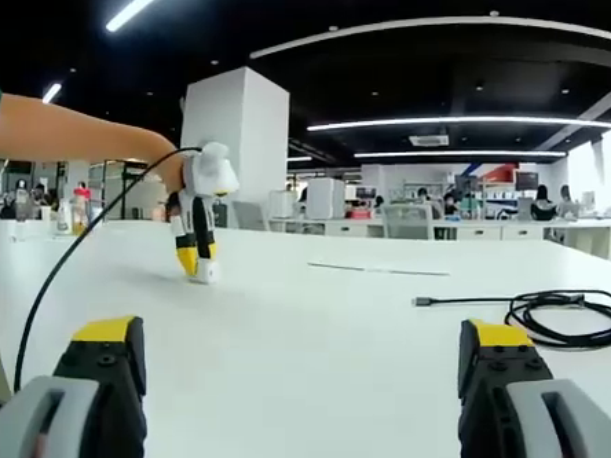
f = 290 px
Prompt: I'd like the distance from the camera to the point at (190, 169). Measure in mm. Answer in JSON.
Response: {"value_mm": 406}

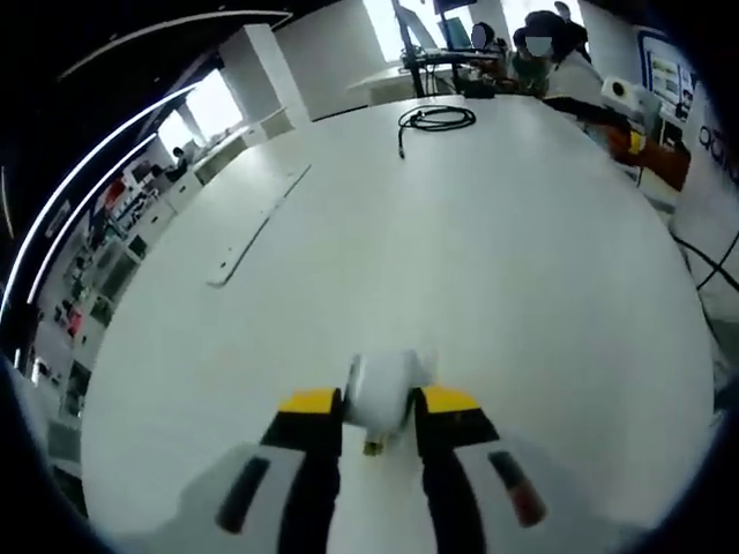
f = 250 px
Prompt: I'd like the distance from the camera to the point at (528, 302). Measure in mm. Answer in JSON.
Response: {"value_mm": 153}

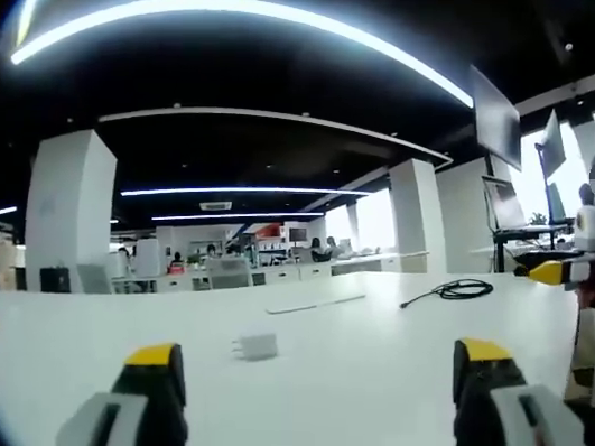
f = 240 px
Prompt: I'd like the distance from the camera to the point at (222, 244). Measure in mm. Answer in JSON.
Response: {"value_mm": 5985}

